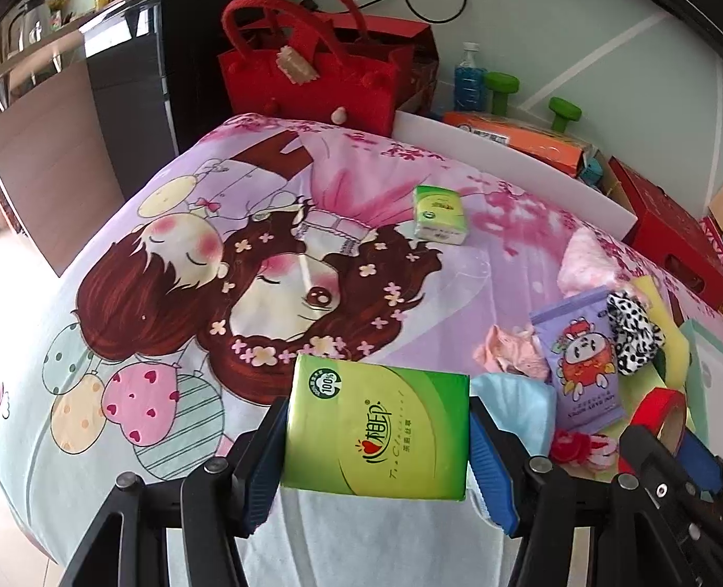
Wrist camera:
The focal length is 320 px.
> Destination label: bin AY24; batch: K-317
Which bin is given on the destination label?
Bin AY24
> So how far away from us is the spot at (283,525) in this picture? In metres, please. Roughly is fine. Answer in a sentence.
The spot at (283,525) is at a depth of 0.14 m.
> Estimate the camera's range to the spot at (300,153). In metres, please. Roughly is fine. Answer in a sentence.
The picture puts the spot at (300,153) at a depth of 0.36 m.
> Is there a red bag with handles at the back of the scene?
Yes, there is.
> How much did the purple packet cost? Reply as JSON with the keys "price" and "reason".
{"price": null, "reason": "The price can't be told from the photo."}
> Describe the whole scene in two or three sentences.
A black gripper holds a green and yellow pack over a surface covered by a cloth printed with cartoon figures. Small soft items, a purple packet and a red ring-shaped roll are gathered on the right. A red bag, a bottle and several boxes stand along the back near a pale wall.
